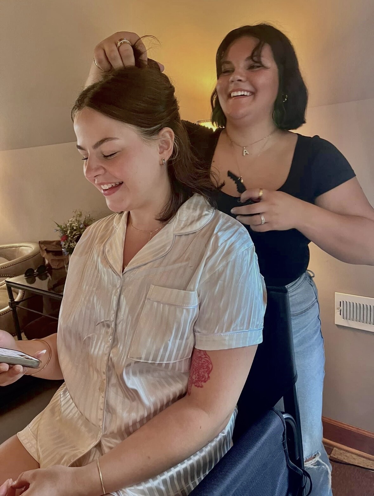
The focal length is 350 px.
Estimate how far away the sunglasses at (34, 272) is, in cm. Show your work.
Endpoints: (24, 276), (47, 269)
Real size ~ 14.0 cm
Apparent size = sqrt((47 - 24)**2 + (276 - 269)**2) = 24 px
Depth = focal length * real size / apparent size = 350 * 14.0 / 24 = 204.2 cm
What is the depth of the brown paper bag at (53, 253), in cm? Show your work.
Endpoints: (50, 240), (66, 270)
Real size ~ 20.5 cm
Apparent size = sqrt((66 - 50)**2 + (270 - 240)**2) = 34 px
Depth = focal length * real size / apparent size = 350 * 20.5 / 34 = 211.0 cm
